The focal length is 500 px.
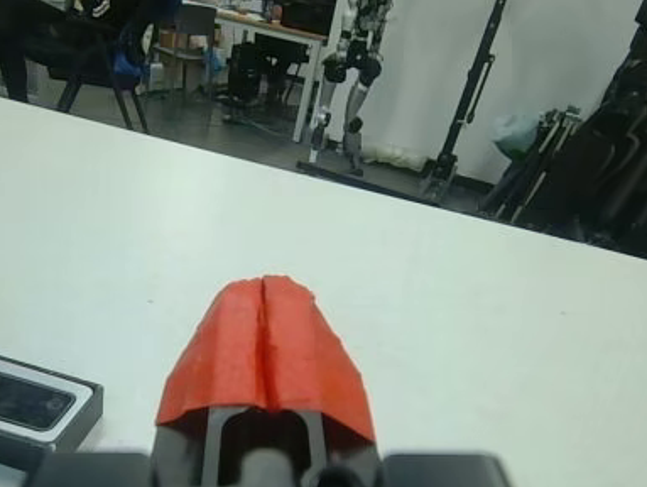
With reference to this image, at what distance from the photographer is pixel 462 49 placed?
3410 mm

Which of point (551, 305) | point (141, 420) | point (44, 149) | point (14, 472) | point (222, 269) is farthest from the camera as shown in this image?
point (44, 149)

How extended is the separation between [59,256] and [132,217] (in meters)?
0.104

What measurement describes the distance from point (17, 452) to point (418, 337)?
0.959 feet

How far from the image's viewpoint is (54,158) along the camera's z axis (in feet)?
1.907

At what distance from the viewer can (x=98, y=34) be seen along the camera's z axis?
2459 millimetres

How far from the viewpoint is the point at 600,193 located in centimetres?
243.2

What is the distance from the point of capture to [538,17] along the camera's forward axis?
127.12 inches

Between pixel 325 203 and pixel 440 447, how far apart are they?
0.385 m

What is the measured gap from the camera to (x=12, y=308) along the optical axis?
316 millimetres

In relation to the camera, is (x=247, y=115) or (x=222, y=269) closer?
(x=222, y=269)

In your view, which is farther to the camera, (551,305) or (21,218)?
(551,305)

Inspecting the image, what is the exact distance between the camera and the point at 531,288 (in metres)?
0.537

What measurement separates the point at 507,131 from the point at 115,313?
3.107 m

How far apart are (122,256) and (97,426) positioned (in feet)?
0.644

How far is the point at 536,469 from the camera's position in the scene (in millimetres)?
298

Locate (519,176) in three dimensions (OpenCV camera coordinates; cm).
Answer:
(98.7, -32.1, 282.8)

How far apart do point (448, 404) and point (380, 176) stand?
3.222 metres

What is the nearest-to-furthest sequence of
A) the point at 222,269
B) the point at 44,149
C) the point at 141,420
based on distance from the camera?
the point at 141,420, the point at 222,269, the point at 44,149

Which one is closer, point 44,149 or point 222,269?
point 222,269

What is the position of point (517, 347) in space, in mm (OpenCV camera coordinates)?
(157, 85, 423)

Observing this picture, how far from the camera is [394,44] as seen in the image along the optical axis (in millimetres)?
3501

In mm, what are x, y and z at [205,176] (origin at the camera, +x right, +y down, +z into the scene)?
(-146, -82, 632)
